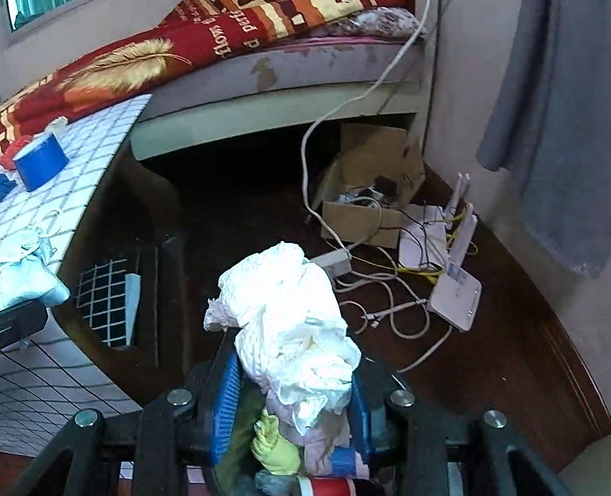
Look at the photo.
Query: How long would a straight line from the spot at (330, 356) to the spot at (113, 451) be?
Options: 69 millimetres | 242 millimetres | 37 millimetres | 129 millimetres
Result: 69 millimetres
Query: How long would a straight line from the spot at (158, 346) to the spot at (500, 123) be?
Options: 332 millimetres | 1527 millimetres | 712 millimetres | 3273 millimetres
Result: 712 millimetres
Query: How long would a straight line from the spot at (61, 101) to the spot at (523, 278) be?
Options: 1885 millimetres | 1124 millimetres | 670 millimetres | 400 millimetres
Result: 1124 millimetres
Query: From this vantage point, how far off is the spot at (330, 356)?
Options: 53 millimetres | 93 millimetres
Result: 93 millimetres
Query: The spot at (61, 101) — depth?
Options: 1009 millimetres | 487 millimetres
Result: 487 millimetres
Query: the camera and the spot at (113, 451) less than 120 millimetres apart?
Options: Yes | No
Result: Yes
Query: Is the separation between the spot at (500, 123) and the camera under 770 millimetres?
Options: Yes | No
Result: Yes
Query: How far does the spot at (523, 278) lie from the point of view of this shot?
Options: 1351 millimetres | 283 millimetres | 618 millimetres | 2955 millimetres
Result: 618 millimetres
